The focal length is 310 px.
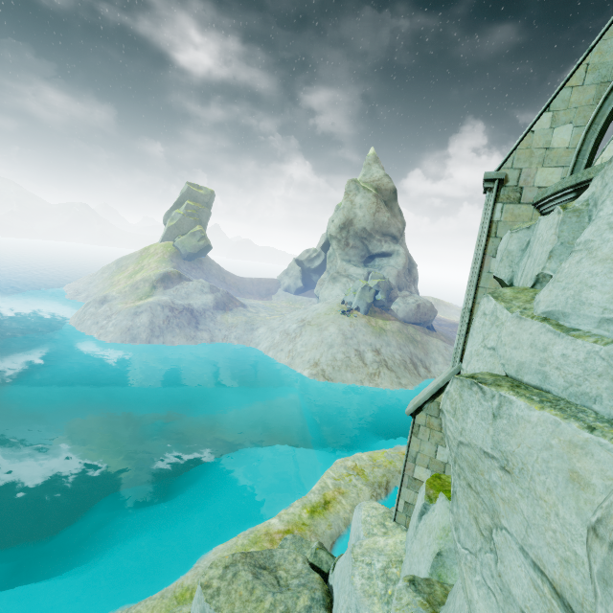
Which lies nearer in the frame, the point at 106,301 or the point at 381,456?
the point at 381,456

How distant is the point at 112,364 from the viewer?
3466cm

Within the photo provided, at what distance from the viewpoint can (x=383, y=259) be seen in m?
51.6

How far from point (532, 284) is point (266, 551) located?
33.0 feet

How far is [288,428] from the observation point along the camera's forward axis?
98.7 ft

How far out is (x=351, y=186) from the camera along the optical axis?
173 feet

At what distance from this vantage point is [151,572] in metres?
13.0

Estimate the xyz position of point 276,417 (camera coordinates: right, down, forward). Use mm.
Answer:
(-3035, 11127, 30828)

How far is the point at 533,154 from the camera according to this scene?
705cm

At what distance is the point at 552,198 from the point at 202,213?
7063 cm

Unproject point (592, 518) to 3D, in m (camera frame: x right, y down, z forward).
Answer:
(1.09, 0.81, 1.17)

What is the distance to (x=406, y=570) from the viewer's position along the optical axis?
659cm

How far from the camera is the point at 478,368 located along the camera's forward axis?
3750mm

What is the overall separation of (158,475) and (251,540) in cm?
1344

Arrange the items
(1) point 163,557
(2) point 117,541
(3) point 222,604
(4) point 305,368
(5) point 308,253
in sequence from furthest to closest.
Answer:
(5) point 308,253, (4) point 305,368, (2) point 117,541, (1) point 163,557, (3) point 222,604

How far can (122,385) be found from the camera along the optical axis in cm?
3266

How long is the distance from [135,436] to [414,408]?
27713mm

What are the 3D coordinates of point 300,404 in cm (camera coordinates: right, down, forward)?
(-64, 1008, 3148)

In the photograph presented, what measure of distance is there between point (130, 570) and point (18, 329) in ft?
178

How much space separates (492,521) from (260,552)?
9.32 m

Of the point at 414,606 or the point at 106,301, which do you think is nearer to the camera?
the point at 414,606

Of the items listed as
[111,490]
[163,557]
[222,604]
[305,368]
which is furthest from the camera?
[305,368]

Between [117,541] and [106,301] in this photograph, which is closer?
[117,541]
